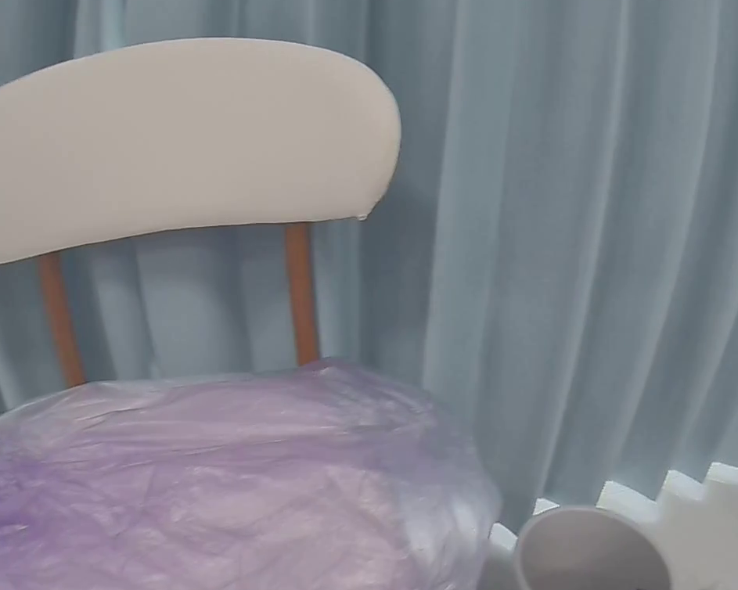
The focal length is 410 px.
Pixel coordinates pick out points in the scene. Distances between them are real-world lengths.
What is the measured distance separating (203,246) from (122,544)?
39.5 centimetres

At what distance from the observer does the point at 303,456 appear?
0.835 feet

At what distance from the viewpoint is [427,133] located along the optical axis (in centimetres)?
49.5

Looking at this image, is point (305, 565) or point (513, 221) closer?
point (305, 565)

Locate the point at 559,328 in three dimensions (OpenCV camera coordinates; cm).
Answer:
(26.6, 3.9, 53.2)

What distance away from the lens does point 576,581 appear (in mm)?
454

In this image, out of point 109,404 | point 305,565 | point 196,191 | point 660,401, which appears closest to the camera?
point 305,565

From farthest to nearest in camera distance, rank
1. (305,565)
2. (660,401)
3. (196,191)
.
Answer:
(660,401) > (196,191) > (305,565)

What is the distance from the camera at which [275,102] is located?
376 mm

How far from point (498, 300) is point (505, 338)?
5.8cm

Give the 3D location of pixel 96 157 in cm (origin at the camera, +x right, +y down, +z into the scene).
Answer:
(-26.4, -14.4, 36.7)

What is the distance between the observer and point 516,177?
55.0 cm

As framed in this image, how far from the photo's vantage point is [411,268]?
1.742 feet

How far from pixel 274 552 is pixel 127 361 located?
41.7cm

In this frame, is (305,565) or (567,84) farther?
(567,84)

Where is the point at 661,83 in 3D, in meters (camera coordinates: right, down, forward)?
(0.414, -0.347, 0.503)

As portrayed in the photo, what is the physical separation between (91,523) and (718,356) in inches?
36.58

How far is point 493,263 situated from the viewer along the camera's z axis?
58.8cm

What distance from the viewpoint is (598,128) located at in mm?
470

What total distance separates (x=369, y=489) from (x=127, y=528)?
5.93 inches

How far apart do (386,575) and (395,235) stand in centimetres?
43.0

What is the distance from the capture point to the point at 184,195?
1.355ft

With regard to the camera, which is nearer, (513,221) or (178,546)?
(178,546)
